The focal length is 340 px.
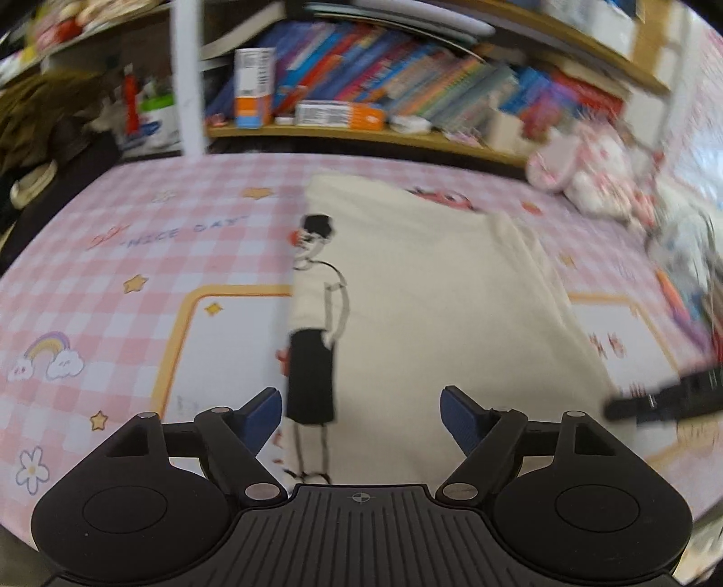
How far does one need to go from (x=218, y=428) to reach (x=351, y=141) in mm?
555

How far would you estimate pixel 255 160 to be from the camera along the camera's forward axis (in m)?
0.48

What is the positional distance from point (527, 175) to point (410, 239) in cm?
37.6

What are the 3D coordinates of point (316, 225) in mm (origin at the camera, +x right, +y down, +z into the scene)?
(-45, -84, 325)

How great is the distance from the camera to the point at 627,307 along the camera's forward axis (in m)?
0.33

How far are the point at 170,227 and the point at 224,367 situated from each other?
8.49 inches

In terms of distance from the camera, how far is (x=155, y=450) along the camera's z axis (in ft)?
0.22

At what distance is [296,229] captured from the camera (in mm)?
351

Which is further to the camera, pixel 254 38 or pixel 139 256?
pixel 254 38

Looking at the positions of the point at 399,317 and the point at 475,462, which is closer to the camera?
the point at 475,462

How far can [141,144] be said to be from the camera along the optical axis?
51.1cm

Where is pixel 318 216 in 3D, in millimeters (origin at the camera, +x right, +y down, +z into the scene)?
(-44, -96, 333)

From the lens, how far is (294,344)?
0.23m

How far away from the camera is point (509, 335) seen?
27.4 cm

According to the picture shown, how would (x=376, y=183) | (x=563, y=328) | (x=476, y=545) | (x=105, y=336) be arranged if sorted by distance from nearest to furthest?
(x=476, y=545)
(x=105, y=336)
(x=563, y=328)
(x=376, y=183)

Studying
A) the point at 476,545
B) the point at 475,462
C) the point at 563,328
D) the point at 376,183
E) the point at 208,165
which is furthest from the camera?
the point at 208,165

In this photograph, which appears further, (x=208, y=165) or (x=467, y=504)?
(x=208, y=165)

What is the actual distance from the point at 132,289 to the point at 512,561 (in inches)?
13.20

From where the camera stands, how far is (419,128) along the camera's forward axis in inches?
20.65

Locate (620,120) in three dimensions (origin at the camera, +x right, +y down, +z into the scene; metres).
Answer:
(0.577, -0.425, 0.494)

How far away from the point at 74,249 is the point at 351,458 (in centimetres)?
40.3

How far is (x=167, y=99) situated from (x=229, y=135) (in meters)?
0.17

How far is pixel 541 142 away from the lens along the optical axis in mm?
540
